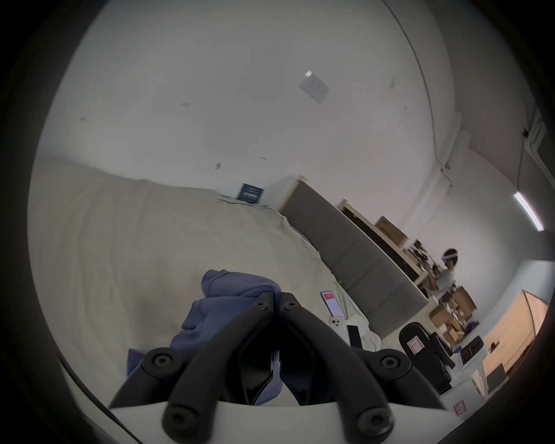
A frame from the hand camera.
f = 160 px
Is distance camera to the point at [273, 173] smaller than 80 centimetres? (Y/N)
N

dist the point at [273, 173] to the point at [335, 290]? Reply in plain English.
Close to 88.4 centimetres.

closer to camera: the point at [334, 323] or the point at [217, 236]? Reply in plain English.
The point at [334, 323], it seems.

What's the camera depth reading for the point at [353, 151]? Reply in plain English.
Roughly 139.2 centimetres.

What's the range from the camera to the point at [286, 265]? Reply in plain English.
74.7 centimetres.

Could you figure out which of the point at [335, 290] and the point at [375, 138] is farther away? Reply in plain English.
It's the point at [375, 138].

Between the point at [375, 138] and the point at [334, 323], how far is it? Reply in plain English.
~175.8 centimetres

